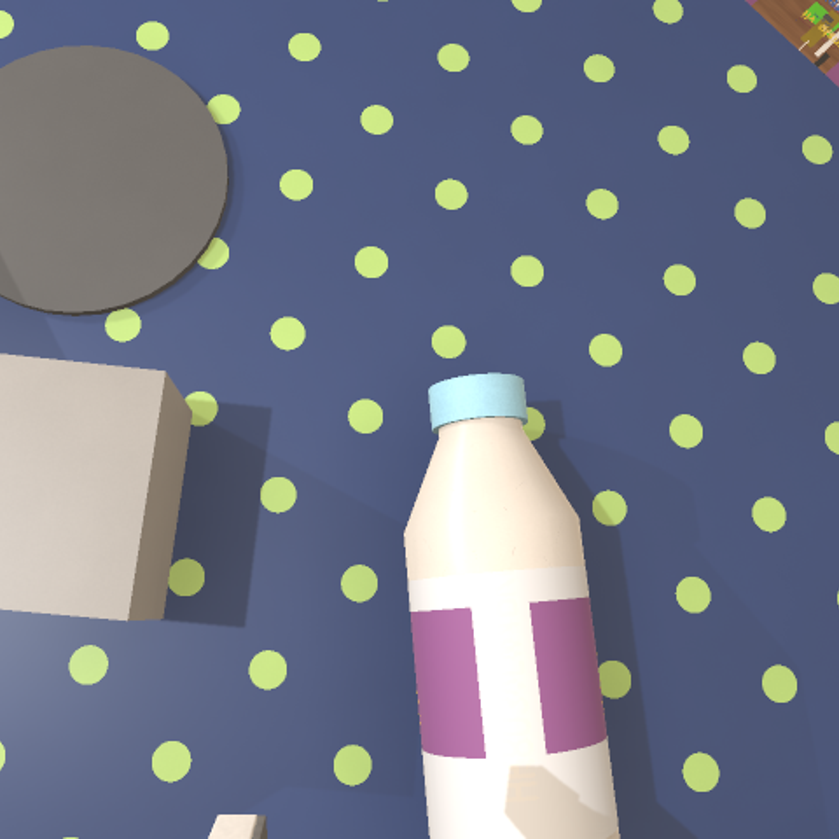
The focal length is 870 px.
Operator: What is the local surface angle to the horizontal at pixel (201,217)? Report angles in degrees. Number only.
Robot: 0
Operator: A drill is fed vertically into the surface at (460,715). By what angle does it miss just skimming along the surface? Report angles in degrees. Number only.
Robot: 48
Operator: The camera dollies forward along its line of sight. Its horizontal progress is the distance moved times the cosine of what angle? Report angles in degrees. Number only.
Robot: 76
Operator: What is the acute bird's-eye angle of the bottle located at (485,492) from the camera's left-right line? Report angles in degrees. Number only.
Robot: 85
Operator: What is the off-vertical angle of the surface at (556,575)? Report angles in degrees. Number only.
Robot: 62
